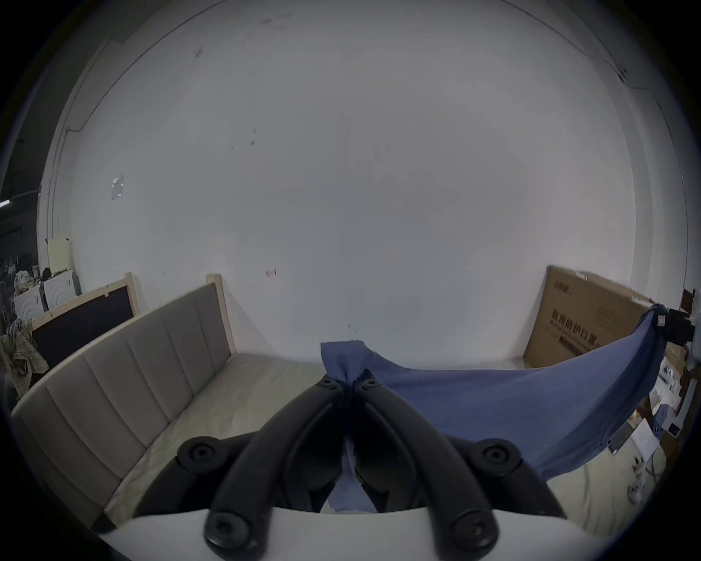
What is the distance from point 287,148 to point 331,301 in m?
0.627

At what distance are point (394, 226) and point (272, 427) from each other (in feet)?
2.393

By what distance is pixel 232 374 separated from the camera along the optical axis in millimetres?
730

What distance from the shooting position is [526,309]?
75.3 centimetres

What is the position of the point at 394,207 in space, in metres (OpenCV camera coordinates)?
(0.156, -0.263, 0.699)

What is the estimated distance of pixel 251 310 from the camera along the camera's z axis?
85.5 cm

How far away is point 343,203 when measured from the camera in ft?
2.331

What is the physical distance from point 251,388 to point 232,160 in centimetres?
91.9

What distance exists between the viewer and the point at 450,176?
646 millimetres

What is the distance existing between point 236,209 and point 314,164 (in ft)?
1.213

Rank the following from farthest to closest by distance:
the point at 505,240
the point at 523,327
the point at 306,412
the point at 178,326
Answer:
the point at 523,327 → the point at 505,240 → the point at 178,326 → the point at 306,412

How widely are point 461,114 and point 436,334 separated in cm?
92.1

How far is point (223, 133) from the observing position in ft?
2.139

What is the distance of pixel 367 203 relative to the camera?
2.312ft

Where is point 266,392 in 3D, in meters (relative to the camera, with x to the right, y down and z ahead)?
(-0.310, 0.408, 0.652)

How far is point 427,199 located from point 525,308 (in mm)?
697

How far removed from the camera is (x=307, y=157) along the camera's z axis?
26.45 inches

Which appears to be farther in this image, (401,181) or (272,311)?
(272,311)

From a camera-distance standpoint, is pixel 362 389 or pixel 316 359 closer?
pixel 362 389

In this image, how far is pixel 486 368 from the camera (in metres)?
0.781

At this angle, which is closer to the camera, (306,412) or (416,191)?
(306,412)

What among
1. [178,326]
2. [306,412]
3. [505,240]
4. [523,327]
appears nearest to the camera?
[306,412]

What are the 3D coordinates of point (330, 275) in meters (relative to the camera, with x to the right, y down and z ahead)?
(-0.079, -0.023, 0.786)
